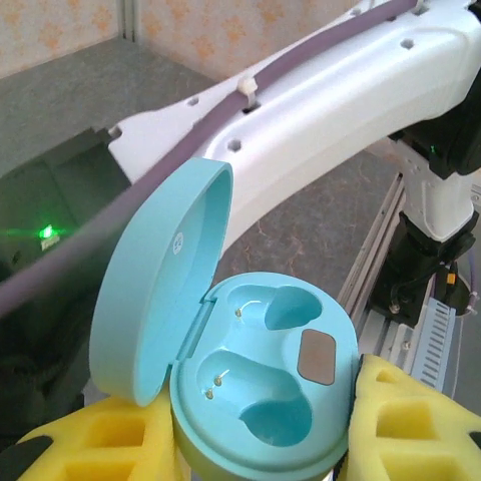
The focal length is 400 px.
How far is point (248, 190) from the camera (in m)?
0.165
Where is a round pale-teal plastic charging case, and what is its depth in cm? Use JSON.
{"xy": [255, 416], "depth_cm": 8.3}
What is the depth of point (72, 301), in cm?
14.1
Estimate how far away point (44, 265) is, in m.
0.133
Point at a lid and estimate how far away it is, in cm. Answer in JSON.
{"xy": [161, 268], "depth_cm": 6.1}
